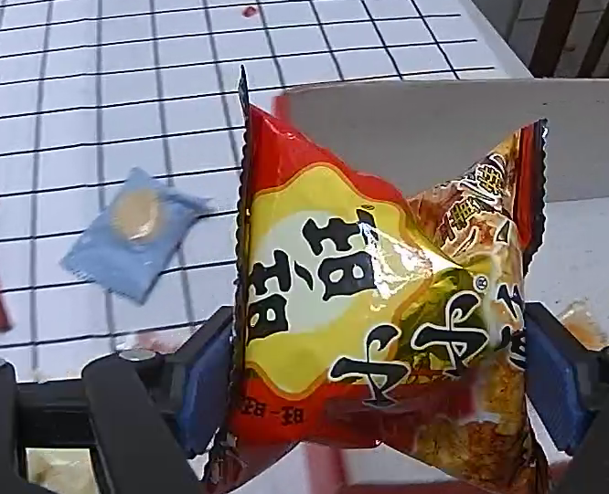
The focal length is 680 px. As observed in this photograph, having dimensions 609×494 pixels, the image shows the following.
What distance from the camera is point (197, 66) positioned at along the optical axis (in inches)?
20.82

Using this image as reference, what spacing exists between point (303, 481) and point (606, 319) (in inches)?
8.57

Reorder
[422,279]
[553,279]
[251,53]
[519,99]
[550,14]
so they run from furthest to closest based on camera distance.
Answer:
[550,14] → [251,53] → [553,279] → [519,99] → [422,279]

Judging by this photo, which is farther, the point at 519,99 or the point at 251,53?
the point at 251,53

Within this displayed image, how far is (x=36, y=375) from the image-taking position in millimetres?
367

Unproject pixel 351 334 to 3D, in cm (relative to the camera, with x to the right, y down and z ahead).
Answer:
(0.9, 1.7, 13.3)

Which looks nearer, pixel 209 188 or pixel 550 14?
pixel 209 188

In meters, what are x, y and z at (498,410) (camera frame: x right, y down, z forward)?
(0.040, 0.036, 0.139)

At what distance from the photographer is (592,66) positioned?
0.929 m

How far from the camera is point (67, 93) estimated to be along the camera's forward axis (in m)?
0.501

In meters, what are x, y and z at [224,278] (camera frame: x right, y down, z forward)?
(-0.049, 0.020, 0.415)

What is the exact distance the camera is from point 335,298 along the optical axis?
0.447 ft

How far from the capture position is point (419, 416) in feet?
0.471

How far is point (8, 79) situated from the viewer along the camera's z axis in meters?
0.506

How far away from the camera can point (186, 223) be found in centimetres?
42.9

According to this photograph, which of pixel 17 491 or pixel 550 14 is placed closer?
pixel 17 491

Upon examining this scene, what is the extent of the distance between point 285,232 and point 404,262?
0.085 ft

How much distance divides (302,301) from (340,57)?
1.453 ft

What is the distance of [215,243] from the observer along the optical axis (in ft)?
1.414

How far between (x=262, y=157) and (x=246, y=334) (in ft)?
0.132

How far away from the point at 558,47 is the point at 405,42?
1.603 feet

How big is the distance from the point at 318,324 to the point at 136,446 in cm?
6.1

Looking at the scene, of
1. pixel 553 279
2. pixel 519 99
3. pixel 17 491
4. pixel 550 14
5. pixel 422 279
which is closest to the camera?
pixel 17 491
